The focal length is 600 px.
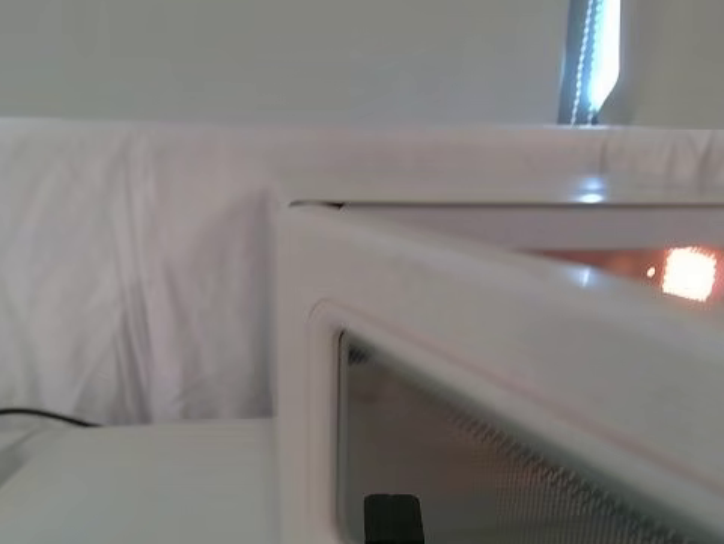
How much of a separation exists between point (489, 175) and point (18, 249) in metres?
0.513

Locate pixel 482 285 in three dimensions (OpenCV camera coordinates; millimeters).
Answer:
(41, 5, 203)

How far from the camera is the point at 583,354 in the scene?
0.171m

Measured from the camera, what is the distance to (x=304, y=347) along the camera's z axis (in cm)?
32.2

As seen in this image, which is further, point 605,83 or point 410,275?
point 605,83

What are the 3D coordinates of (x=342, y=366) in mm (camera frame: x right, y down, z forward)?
(-10, 49, 306)

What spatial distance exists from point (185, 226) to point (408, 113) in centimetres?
40.3

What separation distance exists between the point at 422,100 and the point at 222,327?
1.492ft

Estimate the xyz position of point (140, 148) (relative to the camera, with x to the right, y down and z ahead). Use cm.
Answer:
(-22.7, -12.7, 61.5)

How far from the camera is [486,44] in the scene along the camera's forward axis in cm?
88.5

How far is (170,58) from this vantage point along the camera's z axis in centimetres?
81.6

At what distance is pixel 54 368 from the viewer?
0.649 metres

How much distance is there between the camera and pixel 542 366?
184 mm

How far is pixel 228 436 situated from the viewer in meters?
0.591

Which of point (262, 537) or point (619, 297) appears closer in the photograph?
point (619, 297)

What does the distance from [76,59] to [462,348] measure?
77.2 cm

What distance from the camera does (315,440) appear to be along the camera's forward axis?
12.85 inches

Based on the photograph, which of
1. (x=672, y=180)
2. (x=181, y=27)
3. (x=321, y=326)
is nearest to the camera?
(x=321, y=326)

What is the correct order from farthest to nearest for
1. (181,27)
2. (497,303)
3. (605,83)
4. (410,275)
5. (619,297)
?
1. (605,83)
2. (181,27)
3. (410,275)
4. (497,303)
5. (619,297)

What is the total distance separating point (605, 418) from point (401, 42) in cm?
79.1

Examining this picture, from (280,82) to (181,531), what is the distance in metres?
0.620

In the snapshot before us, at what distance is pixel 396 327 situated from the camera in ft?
0.813

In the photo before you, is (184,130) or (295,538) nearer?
(295,538)
